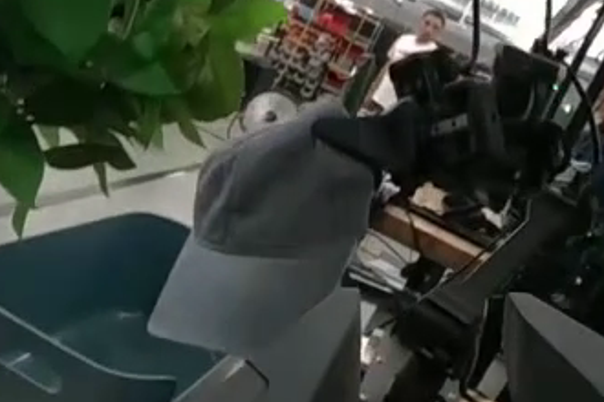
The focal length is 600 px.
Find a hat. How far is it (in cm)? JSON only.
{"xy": [286, 192], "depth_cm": 42.5}
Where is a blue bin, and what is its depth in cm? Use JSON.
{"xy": [63, 370], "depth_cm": 39.5}
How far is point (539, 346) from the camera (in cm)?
8.8
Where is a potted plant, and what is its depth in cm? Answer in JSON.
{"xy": [30, 13], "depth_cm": 16.9}
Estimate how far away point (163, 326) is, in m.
0.406
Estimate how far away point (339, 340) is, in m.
0.081
